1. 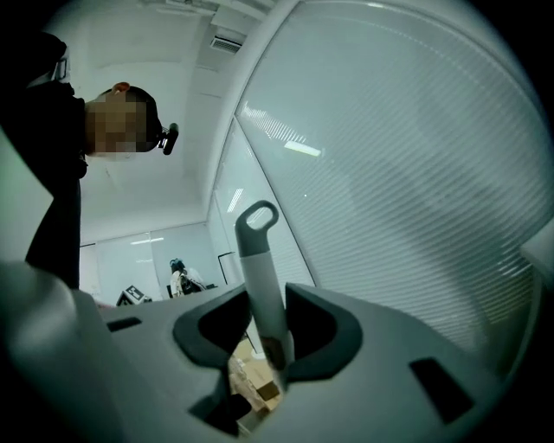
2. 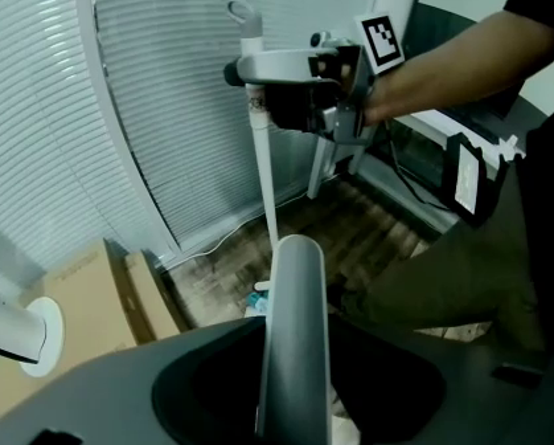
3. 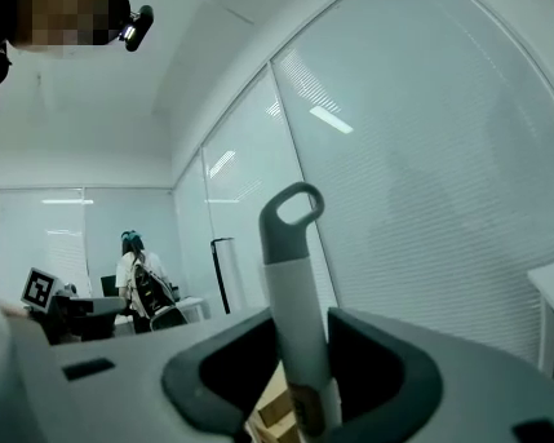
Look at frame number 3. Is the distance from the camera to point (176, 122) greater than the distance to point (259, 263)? Yes
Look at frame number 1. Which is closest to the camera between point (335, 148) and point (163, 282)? The closer one is point (335, 148).
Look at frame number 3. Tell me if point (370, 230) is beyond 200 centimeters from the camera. No
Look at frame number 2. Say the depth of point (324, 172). Roughly 138.6 centimeters from the viewpoint.
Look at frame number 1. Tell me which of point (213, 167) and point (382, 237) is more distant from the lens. Point (213, 167) sits farther back.
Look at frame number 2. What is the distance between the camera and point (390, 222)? 119.6 centimeters or so.
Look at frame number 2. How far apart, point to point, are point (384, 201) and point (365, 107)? ~129.1 centimeters
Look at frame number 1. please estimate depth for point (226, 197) Roughly 142.4 centimeters.
